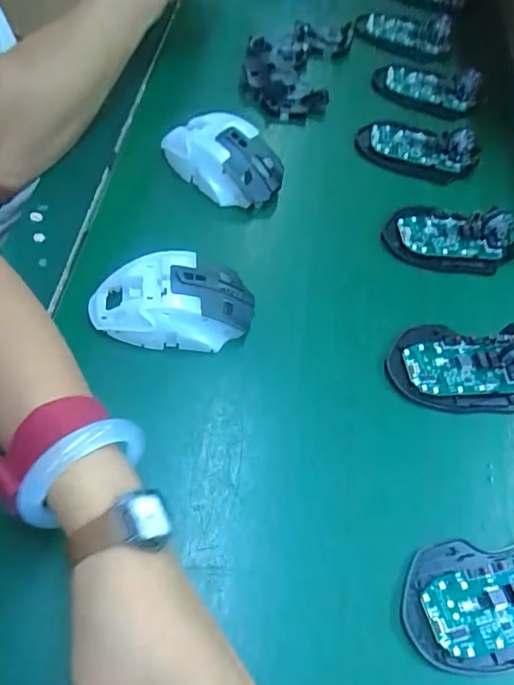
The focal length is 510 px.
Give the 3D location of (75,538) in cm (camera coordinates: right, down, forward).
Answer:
(-7.7, 8.3, 20.0)

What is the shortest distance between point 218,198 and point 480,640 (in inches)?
15.12

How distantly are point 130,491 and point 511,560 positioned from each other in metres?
0.242

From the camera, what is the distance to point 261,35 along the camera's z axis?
622mm

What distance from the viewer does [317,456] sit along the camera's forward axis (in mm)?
346

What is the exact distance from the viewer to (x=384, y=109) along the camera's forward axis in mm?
590

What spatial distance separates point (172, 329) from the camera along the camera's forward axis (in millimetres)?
358

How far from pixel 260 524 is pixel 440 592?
0.113 meters

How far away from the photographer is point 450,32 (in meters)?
0.668

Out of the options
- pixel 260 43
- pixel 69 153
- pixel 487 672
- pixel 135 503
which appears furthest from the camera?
pixel 260 43

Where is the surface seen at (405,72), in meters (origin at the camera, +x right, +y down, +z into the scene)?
(0.157, -0.284, 0.625)

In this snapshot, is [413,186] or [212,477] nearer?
[212,477]

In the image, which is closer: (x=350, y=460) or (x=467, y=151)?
(x=350, y=460)

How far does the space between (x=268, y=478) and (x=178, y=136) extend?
320 mm

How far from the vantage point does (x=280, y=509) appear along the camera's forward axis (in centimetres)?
31.6

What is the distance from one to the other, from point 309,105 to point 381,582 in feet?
1.516

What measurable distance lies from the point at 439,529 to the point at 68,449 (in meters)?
0.237

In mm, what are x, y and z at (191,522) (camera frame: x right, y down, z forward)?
(-41, 111, 299)

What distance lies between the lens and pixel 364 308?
426 mm

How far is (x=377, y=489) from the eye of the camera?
0.337 meters

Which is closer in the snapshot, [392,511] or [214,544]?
[214,544]

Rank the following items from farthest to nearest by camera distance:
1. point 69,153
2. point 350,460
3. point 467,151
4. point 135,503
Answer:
point 467,151, point 69,153, point 350,460, point 135,503

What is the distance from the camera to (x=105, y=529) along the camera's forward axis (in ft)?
0.651
